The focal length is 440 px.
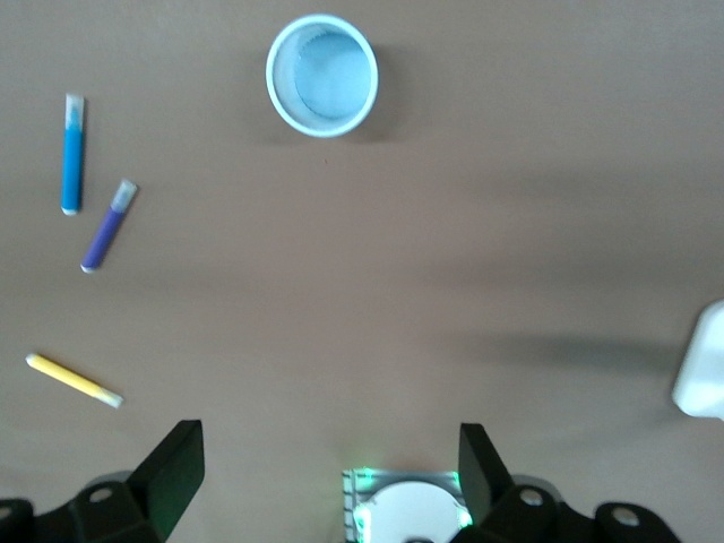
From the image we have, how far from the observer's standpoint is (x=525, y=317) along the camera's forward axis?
0.536m

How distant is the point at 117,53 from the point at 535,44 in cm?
41.5

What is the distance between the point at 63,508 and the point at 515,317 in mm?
503

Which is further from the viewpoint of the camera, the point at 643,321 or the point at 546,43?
the point at 643,321

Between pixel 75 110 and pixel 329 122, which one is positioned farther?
pixel 75 110

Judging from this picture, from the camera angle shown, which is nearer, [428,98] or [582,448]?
[428,98]

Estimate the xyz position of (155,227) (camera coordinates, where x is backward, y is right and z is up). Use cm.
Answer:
(-51.3, -24.7, 5.3)

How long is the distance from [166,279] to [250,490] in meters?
0.369

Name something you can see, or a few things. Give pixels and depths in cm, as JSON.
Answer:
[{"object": "purple marker", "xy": [108, 224], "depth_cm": 50.9}, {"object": "yellow marker", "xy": [74, 379], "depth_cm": 60.4}]

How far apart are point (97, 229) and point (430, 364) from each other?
442 millimetres

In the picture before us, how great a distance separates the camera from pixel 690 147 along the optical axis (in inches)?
17.60

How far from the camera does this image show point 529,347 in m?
0.553

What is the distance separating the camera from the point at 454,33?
0.416 m

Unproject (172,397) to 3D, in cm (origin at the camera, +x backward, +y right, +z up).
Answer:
(-61.7, -27.3, -17.6)

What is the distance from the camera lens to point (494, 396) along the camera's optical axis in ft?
1.927

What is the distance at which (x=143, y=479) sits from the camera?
0.114 m

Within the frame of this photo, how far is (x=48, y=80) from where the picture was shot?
0.453 meters

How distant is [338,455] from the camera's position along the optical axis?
645mm
